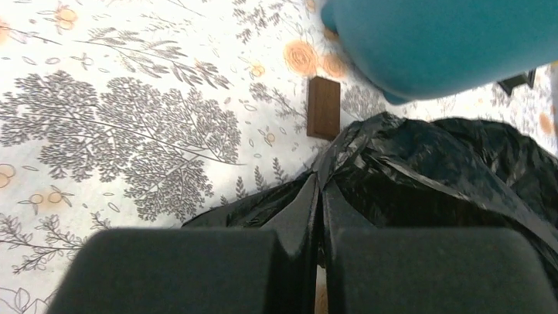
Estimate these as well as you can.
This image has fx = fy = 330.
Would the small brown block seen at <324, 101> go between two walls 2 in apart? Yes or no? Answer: yes
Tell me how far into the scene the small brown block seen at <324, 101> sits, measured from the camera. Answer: Depth: 32.5 cm.
